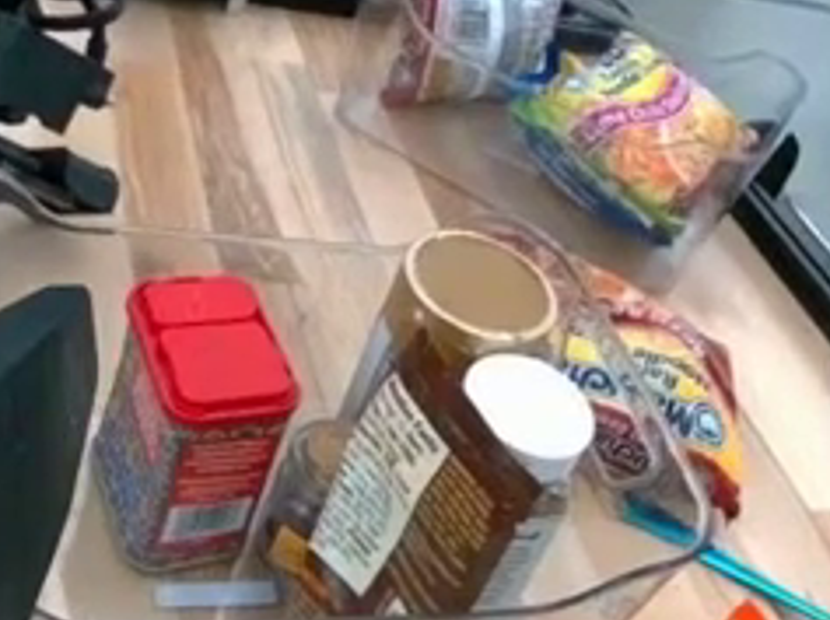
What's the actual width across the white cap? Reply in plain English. A grasp on the white cap requires a jaw opening of about 4.4 centimetres.
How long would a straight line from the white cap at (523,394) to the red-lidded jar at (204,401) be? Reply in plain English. The distance from the white cap at (523,394) to the red-lidded jar at (204,401) is 10.3 centimetres.
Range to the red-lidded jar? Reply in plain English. Looking through the camera, the red-lidded jar is about 36.4 centimetres away.
